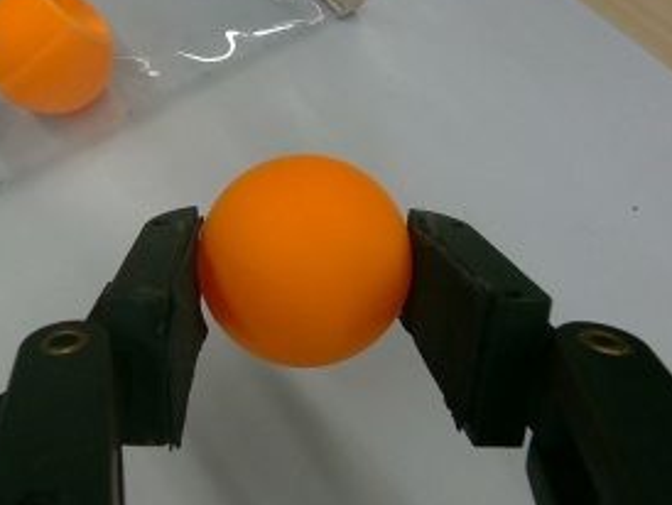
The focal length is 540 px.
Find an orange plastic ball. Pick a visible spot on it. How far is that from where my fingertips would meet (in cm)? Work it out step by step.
Where the fingertips would meet: pixel (301, 250), depth: about 11.2 cm
Orange plastic ball: pixel (305, 251), depth: about 7.8 cm
Forward = object depth - fingertip depth = 7.8 - 11.2 = -3.4 cm
Right of the fingertips: about -0.2 cm
Down from the fingertips: about -0.2 cm
Straight-line distance = sqrt(forward^2 + right^2 + down^2) = sqrt((-3.4)^2 + (-0.2)^2 + (-0.2)^2) = 3.4 cm
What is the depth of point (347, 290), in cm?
7.8
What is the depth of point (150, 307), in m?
0.068
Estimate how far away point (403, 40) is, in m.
0.214
